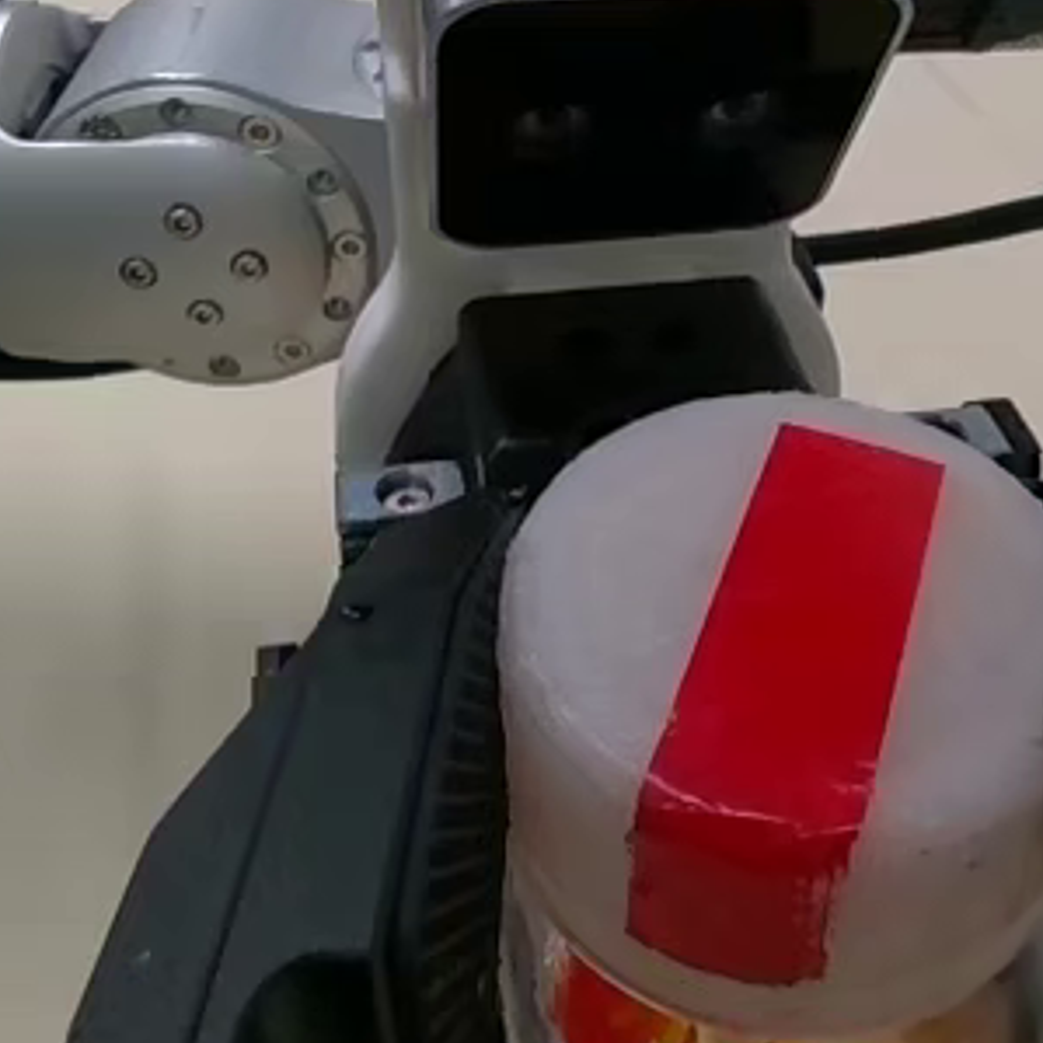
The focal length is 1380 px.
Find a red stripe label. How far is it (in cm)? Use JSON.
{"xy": [772, 744], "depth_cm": 7.4}
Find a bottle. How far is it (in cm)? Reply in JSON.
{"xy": [811, 1006], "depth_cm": 7.8}
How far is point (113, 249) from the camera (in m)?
0.22
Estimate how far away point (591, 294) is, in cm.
15.8
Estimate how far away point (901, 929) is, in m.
0.07
